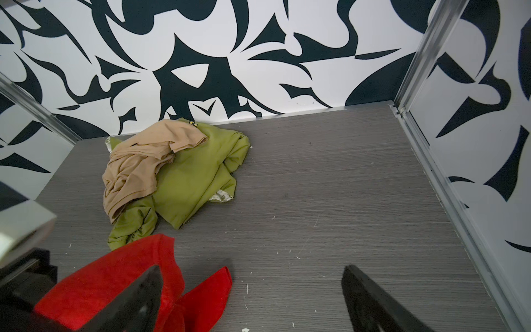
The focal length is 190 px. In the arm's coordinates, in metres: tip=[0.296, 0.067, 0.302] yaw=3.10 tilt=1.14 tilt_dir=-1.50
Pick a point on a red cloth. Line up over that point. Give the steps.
Red cloth: at (131, 257)
Spot straight below the gripper: (291, 306)
Offset right in the picture ≈ -0.159 m
Offset up in the picture ≈ 0.036 m
Picture right, in the arm's axes = (cos(yaw), sin(yaw)) = (cos(3.10), sin(3.10)) = (-0.999, 0.042)
Picture up, in the arm's axes = (-sin(yaw), cos(yaw)) = (-0.042, -0.999)
Move = offset right × picture right + offset up × picture up = -0.159 × (-0.999, 0.042) + 0.036 × (-0.042, -0.999) = (0.157, -0.043) m
Goal = tip + move = (0.296, 0.067) + (0.157, -0.043) = (0.453, 0.024) m
Length of the move = √(0.157² + (-0.043)²) = 0.163 m
Lined up before moving (within 0.02 m)? 0.163 ≥ 0.02, so no
